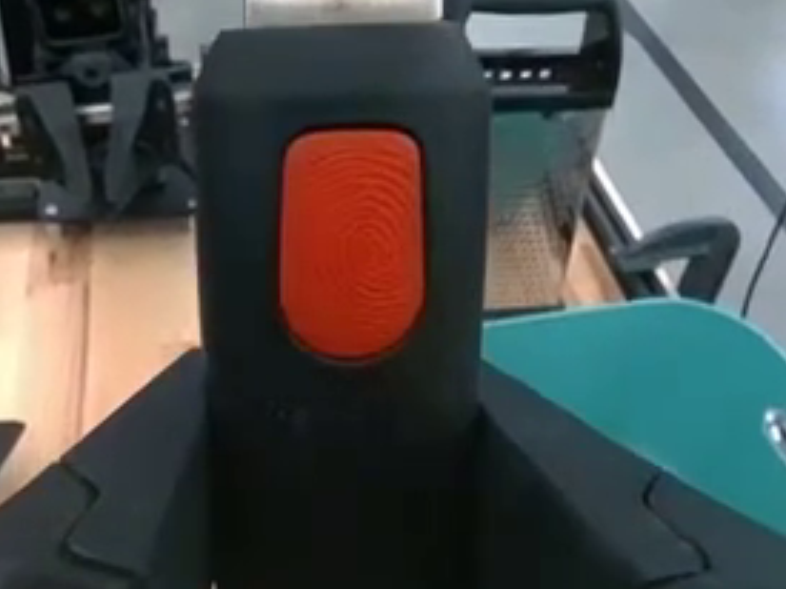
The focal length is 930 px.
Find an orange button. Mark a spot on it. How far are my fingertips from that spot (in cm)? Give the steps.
Where the fingertips would meet: at (347, 392), depth: about 10.9 cm
Orange button: at (352, 210), depth: about 8.0 cm
Forward = object depth - fingertip depth = 8.0 - 10.9 = -2.9 cm
Right of the fingertips: about -0.2 cm
Down from the fingertips: about -2.1 cm
Total distance = sqrt(forward^2 + right^2 + down^2) = sqrt((-2.9)^2 + (-0.2)^2 + (-2.1)^2) = 3.6 cm
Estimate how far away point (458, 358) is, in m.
0.085
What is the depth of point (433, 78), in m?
0.079
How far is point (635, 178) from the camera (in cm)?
217.9
